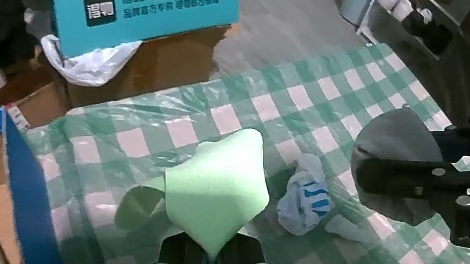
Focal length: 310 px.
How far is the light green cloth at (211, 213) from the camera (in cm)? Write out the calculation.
Physical size ≈ 3.0 cm
Edge pixels: (179, 165), (229, 240)
Size in the image = √((229 − 179)² + (240 − 165)²) = 90 px
Depth = focal length × physical size / size in the image = 310 × 3.0 / 90 = 10.3 cm
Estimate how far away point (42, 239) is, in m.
0.217
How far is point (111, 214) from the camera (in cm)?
28.5
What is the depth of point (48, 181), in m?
0.301
